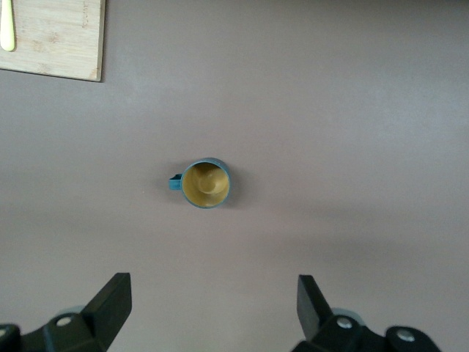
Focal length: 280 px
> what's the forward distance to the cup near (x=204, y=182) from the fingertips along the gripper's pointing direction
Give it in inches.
16.0 inches in the pointing direction.
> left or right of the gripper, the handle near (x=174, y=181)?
Pretty sure it's left.
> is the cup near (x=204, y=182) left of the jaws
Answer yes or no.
yes
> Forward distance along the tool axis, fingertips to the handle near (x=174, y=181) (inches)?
Something like 12.9 inches.
